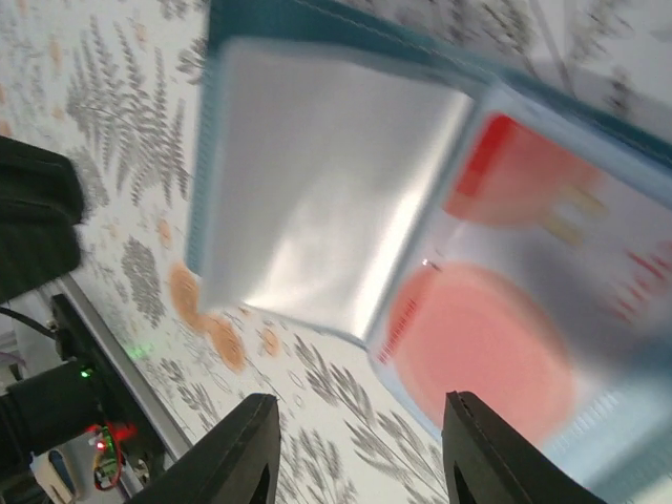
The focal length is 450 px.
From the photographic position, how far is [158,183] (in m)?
0.251

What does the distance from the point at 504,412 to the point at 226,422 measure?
0.244 ft

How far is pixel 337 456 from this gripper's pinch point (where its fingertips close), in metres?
0.119

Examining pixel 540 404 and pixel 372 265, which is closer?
pixel 540 404

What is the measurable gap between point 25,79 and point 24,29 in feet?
0.135

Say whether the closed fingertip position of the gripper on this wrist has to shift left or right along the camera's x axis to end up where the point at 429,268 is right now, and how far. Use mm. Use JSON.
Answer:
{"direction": "right", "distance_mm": 19}

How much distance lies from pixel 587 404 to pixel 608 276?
31 mm

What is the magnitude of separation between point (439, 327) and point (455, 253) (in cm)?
2.2

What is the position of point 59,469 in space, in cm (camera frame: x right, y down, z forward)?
(-37.7, 29.8, 62.7)

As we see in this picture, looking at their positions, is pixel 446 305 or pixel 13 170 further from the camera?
pixel 446 305

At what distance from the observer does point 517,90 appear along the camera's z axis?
0.099 m

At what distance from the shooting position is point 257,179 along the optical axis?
4.69 inches

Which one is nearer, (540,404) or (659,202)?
(659,202)

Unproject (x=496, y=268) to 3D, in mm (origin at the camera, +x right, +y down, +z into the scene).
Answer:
(39, 4, 108)

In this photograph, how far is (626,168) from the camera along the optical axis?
0.273ft

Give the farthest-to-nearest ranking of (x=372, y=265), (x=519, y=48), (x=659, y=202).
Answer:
(x=372, y=265)
(x=519, y=48)
(x=659, y=202)

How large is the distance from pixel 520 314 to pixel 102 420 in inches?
15.72

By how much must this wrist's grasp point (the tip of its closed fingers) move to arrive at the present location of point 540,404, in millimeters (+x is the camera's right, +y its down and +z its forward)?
(43, 3, 13)

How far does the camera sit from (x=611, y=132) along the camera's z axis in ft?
0.302

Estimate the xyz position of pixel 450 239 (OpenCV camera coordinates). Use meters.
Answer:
(0.030, -0.003, 0.115)

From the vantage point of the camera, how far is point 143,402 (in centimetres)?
35.7

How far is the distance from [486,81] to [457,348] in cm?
6.9

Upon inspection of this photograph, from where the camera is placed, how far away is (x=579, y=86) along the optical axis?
0.097 m

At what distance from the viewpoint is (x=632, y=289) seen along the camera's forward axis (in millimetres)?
87

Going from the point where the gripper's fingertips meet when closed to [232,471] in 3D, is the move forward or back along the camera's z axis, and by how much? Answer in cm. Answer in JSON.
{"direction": "back", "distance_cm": 3.0}

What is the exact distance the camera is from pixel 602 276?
9.0 centimetres

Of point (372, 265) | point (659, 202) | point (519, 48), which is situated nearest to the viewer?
point (659, 202)
